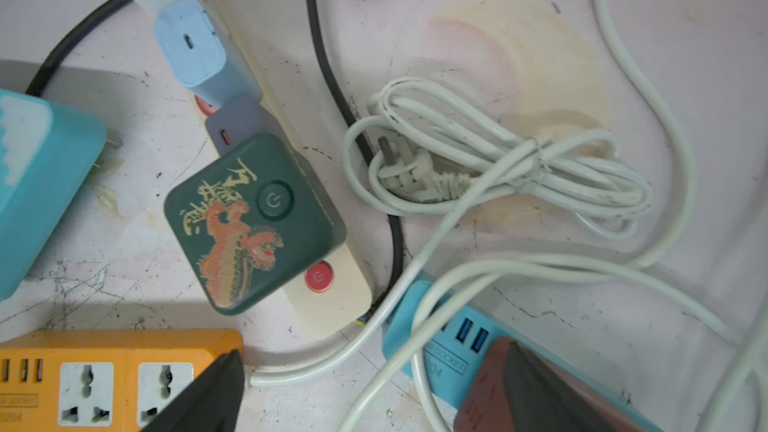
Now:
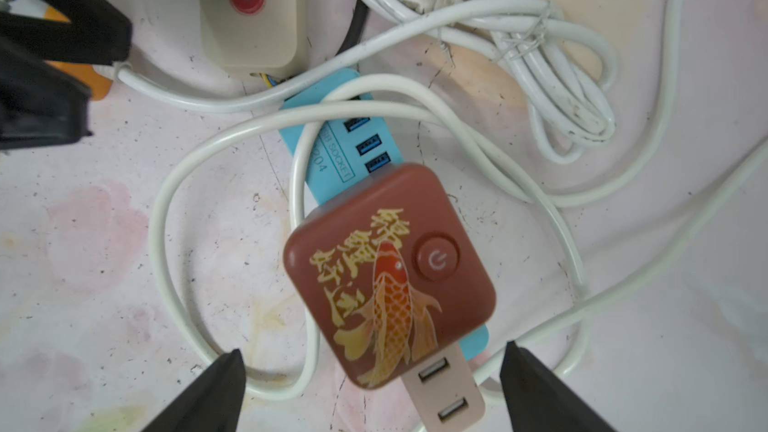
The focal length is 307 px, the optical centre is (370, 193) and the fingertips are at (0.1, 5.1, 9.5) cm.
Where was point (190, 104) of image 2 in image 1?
[310, 374]
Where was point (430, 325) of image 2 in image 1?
out of view
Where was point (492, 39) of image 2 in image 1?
[507, 183]
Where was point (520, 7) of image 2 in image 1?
[519, 157]
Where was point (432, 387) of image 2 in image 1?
out of view
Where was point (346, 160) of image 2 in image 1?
[454, 354]
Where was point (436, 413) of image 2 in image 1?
out of view
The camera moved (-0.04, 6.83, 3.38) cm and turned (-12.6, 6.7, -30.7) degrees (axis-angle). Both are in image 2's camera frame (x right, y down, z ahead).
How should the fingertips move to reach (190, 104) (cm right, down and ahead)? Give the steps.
In image 1: (310, 374)
Lens distortion: small, but non-square pixels can throw off triangulation
Depth ≈ 16.3 cm
Right of the camera ≈ -9.5 cm
Down from the camera ≈ -4.4 cm
From the fingertips = (right, down, depth) - fingertips = (-9.5, -4.4, 16.3) - (0.1, 5.1, 9.5) = (-9.6, -9.5, 6.8) cm
Would closing now pinch that exact spot? no
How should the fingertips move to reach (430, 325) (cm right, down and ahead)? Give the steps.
In image 1: out of view, so can't triangulate
Depth ≈ 10.0 cm
Right of the camera ≈ 2.0 cm
Down from the camera ≈ 4.0 cm
From the fingertips = (right, down, depth) - fingertips = (2.0, 4.0, 10.0) - (0.1, 5.1, 9.5) = (1.9, -1.1, 0.5) cm
Would closing now pinch that exact spot? maybe
